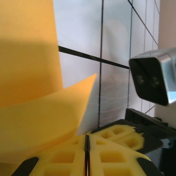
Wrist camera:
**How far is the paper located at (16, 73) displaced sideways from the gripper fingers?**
left: 3.8 centimetres

